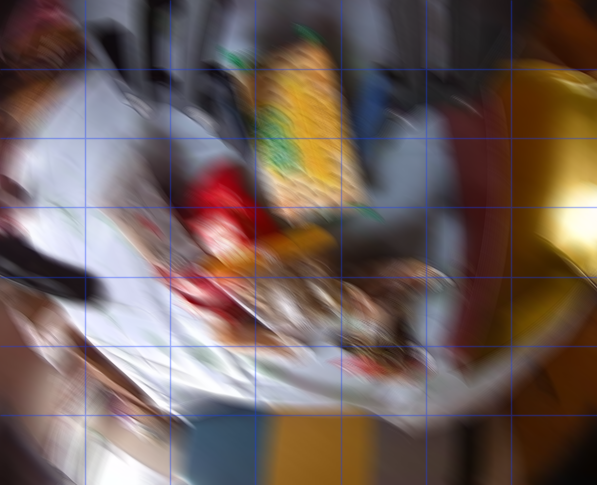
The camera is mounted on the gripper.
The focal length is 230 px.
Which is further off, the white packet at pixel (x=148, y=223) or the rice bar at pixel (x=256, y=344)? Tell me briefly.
The rice bar lies farther out.
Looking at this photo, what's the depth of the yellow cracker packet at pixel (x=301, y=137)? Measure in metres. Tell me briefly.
That's 0.105 m.
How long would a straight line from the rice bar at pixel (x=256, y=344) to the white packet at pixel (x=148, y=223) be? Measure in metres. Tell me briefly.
About 0.129 m apart.
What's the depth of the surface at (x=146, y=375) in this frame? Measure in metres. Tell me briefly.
The surface at (x=146, y=375) sits about 0.469 m away.
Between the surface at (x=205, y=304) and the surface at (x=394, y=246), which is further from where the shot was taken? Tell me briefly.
The surface at (x=205, y=304) is farther.
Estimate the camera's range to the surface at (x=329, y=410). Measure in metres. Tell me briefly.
The depth is 0.652 m.
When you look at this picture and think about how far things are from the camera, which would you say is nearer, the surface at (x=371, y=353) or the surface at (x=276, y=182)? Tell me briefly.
I'd say the surface at (x=276, y=182).
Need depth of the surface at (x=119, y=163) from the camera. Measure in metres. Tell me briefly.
Estimated at 0.145 m.
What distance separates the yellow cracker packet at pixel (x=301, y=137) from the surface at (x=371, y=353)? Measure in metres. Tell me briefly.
Close to 0.158 m.
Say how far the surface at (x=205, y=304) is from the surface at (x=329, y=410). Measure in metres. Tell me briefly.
roughly 0.800 m
